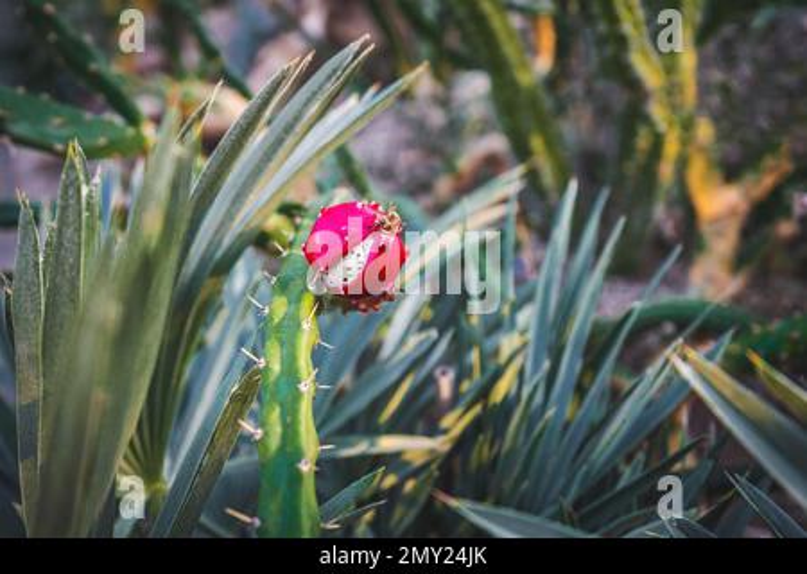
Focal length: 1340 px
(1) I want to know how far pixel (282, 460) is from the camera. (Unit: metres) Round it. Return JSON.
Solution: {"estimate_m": 0.63}
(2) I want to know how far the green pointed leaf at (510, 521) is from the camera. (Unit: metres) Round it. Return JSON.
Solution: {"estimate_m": 0.70}
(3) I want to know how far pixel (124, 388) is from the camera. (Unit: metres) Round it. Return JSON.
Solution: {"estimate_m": 0.61}
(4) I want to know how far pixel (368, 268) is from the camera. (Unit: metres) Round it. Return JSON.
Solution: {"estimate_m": 0.65}
